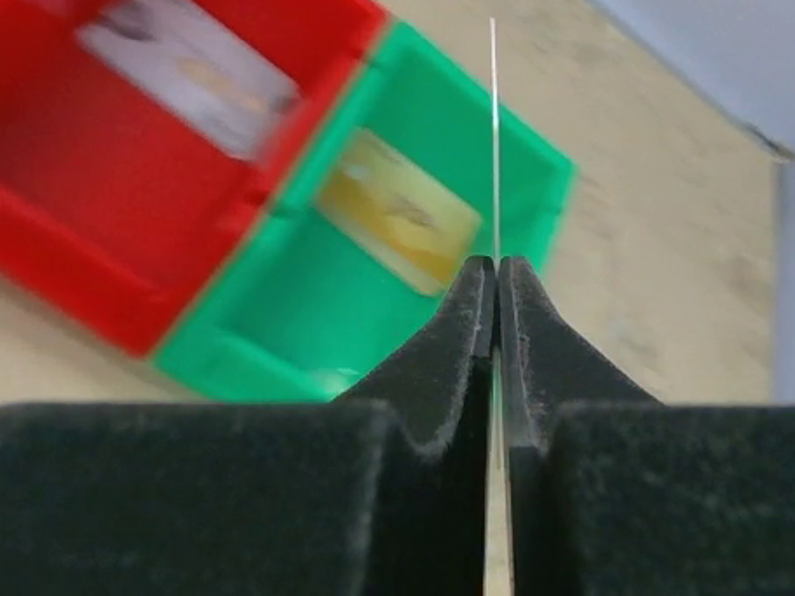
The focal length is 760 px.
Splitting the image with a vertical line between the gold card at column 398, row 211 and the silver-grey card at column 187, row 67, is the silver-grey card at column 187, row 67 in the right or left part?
Left
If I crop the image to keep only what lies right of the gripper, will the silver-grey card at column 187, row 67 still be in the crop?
No
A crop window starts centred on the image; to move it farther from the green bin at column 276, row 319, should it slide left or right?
Right
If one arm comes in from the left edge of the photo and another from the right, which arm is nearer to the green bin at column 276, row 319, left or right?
Left
